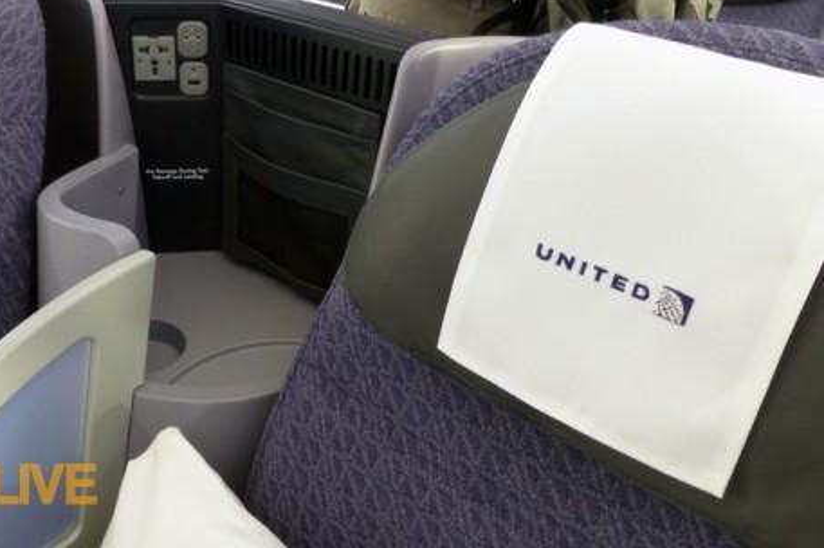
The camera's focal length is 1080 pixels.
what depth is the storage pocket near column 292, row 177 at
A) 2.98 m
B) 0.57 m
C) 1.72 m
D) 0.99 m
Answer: C
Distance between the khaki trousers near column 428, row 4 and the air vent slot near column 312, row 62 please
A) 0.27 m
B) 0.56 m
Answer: B
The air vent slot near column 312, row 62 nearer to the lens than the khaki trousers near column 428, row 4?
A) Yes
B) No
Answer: A
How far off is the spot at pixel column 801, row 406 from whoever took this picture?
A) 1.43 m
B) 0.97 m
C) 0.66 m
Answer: B
